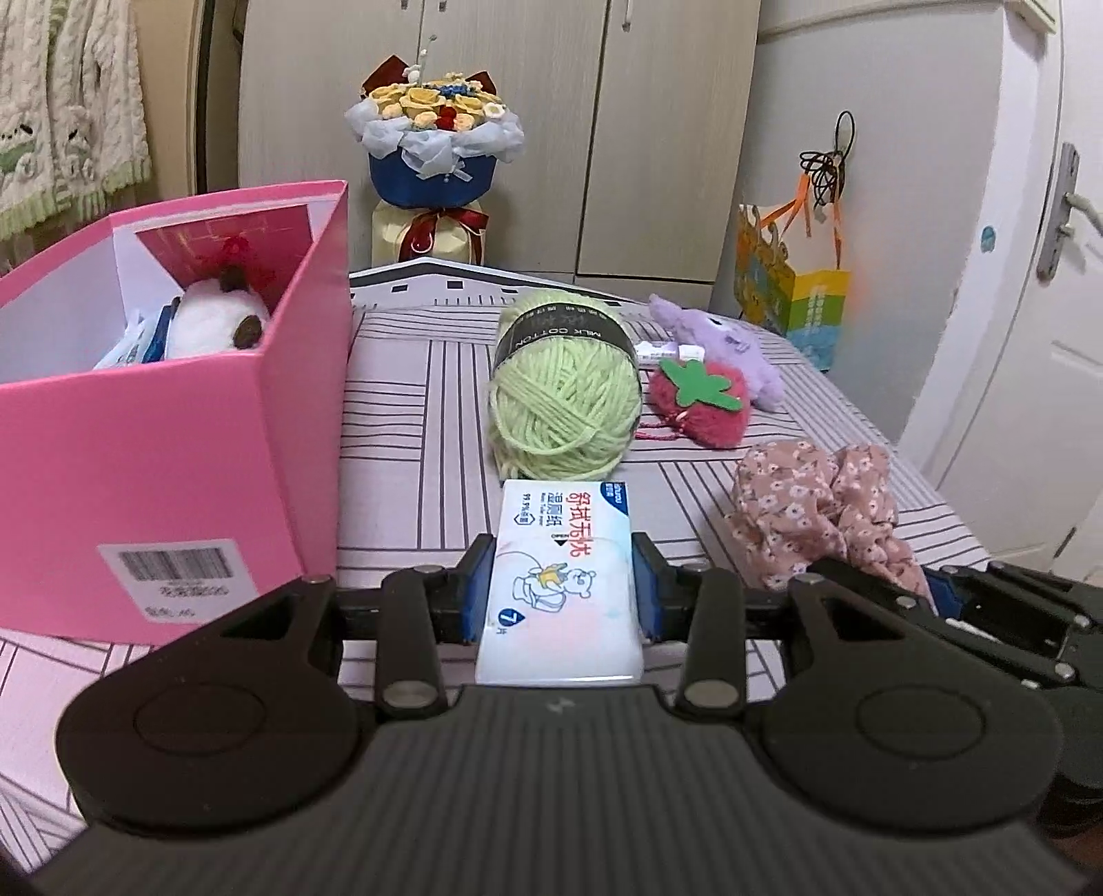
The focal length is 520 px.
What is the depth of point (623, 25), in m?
0.787
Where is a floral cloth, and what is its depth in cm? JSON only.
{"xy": [806, 505], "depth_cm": 16.8}
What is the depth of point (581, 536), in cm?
14.8
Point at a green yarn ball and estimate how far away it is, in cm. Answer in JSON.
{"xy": [564, 400], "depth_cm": 21.8}
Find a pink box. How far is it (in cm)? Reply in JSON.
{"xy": [163, 493], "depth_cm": 10.1}
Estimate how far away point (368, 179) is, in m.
0.861
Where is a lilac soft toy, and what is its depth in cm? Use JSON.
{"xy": [729, 343], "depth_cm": 35.2}
